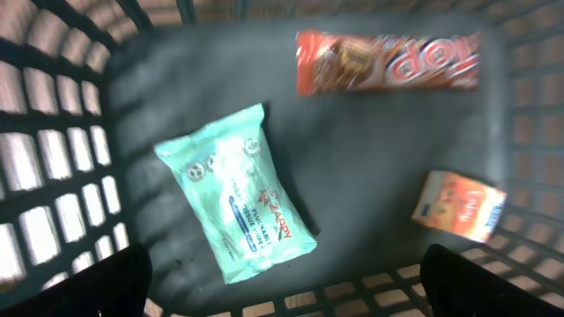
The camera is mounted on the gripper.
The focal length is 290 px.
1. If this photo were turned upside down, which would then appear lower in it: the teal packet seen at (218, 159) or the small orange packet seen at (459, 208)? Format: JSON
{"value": "the teal packet"}
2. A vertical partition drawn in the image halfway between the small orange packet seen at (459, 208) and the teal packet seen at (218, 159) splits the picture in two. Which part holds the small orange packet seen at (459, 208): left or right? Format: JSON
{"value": "right"}
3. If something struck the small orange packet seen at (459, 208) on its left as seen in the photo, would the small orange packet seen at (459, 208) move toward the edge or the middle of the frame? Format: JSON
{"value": "the edge"}
